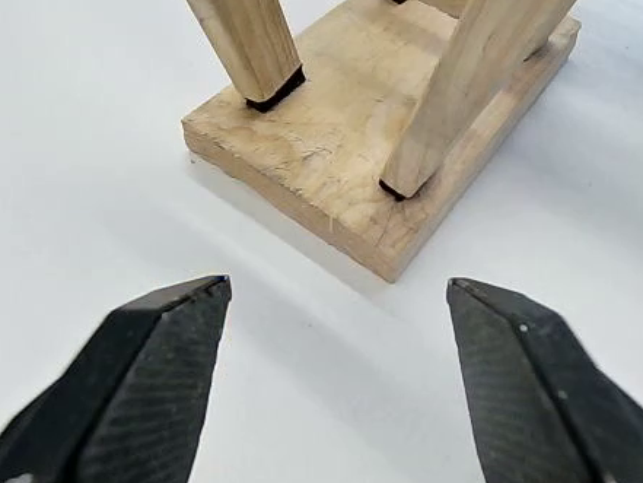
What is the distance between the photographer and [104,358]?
0.063m

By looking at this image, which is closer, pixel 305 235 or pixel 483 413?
pixel 483 413

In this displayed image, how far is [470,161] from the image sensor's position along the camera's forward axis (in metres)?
0.232

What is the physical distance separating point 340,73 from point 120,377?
0.242 meters

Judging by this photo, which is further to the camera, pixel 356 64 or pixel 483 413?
pixel 356 64

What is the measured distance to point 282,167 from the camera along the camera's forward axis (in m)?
0.226

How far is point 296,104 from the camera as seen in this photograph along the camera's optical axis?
0.252 metres

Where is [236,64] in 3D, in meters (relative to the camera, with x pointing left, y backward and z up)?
(0.041, -0.223, 0.085)

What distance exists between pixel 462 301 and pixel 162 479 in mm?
64

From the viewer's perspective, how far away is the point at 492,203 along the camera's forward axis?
0.245 metres

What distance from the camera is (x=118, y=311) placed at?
71mm

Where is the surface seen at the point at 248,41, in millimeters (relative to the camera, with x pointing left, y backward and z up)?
(34, -217, 94)

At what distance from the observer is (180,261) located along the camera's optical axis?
0.719 feet

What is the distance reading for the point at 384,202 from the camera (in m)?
0.214

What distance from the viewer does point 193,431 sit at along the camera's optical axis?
0.082 m

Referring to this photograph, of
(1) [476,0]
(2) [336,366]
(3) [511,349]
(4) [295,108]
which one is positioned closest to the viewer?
(3) [511,349]

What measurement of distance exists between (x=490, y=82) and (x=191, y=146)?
16.7cm

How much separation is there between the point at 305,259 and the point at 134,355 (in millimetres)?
162

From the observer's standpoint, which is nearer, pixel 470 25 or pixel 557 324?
pixel 557 324

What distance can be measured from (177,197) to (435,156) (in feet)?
0.452

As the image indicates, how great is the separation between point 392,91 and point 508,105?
6.7 centimetres

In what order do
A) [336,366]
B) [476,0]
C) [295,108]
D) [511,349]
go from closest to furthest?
[511,349], [476,0], [336,366], [295,108]

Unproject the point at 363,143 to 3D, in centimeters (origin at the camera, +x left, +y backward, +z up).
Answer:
(-2.3, -23.6, 5.2)
